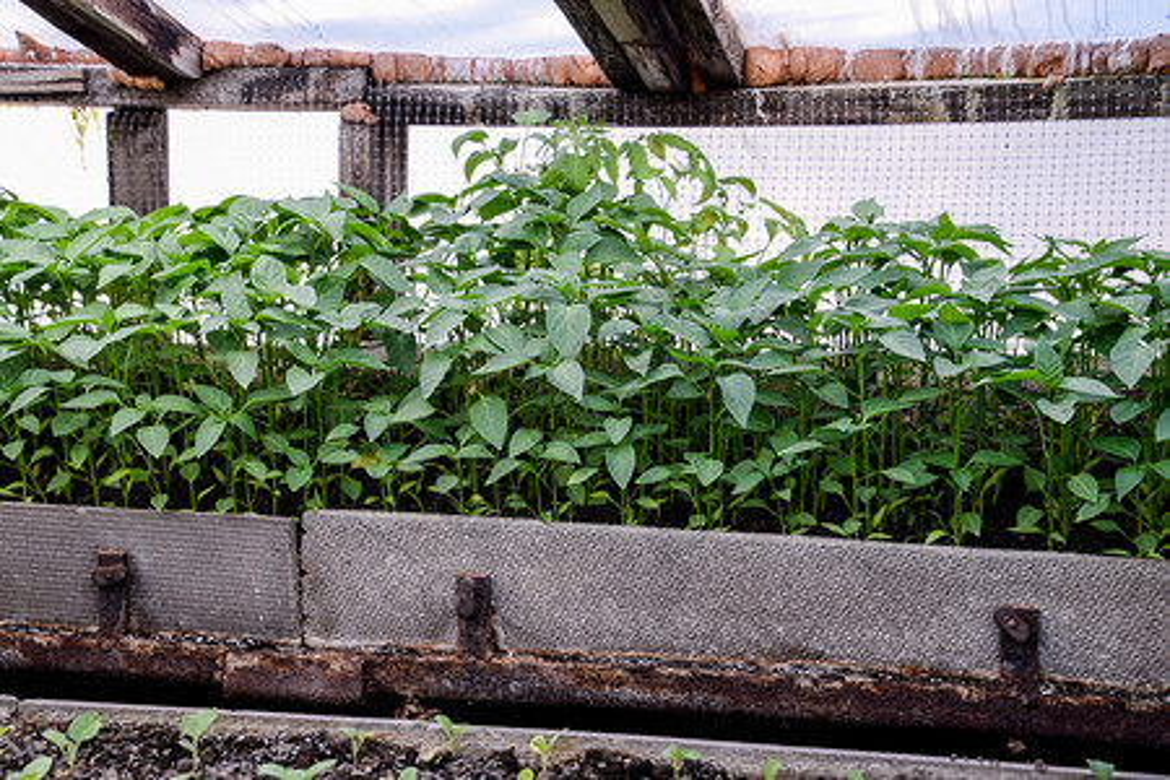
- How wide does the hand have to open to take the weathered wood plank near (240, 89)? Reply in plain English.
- Probably around 0.07 m.
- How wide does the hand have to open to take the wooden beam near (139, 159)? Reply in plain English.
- Probably around 0.10 m.
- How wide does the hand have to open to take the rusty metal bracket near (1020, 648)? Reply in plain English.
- Probably around 0.04 m.
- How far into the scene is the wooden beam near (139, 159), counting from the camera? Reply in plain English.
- Roughly 2.14 m.
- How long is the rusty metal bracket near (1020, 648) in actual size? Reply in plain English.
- That's around 0.09 m.
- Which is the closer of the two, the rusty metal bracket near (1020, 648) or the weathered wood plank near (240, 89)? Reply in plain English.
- The rusty metal bracket sits closer.
